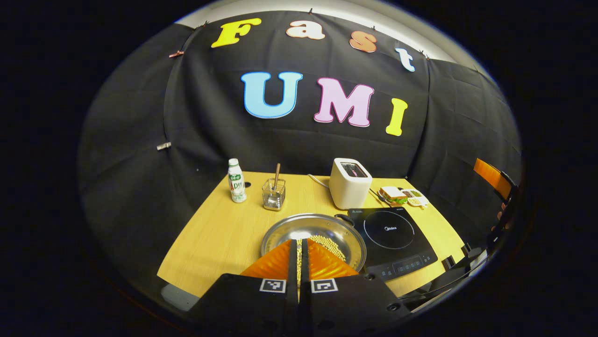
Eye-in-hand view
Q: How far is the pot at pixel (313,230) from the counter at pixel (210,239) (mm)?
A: Close to 343 mm.
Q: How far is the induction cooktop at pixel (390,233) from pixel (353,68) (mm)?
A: Close to 971 mm.
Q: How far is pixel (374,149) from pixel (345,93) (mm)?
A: Close to 460 mm.
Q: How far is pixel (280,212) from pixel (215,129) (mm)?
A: Close to 660 mm.
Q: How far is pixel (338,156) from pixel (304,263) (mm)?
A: Close to 890 mm.
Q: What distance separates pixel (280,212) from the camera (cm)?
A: About 55.9 cm.
